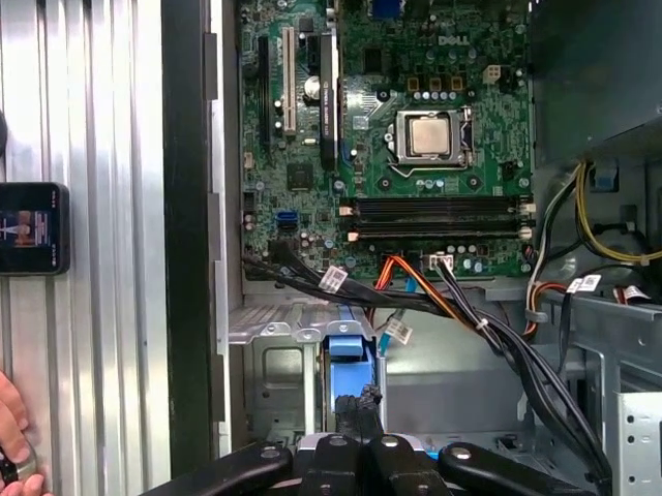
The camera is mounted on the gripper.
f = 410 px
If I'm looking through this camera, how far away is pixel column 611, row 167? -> 0.358 meters
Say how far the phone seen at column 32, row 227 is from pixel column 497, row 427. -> 0.444 meters
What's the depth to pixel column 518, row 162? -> 0.341 meters
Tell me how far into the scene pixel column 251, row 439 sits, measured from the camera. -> 0.356 meters
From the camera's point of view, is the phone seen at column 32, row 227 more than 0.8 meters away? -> Nope
